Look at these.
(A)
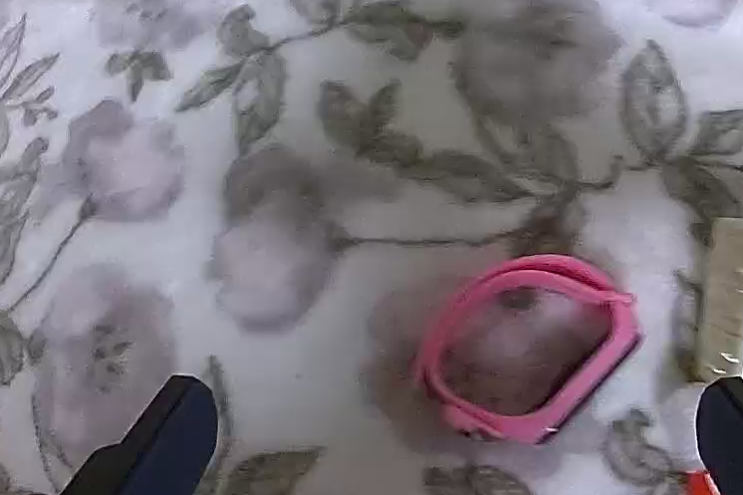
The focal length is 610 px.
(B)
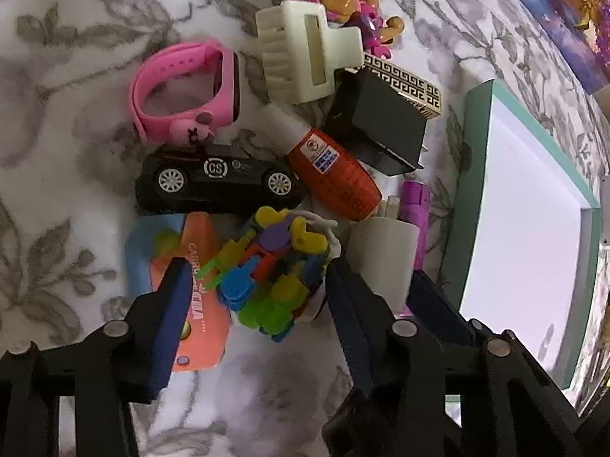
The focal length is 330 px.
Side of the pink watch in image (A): right.
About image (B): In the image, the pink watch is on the left.
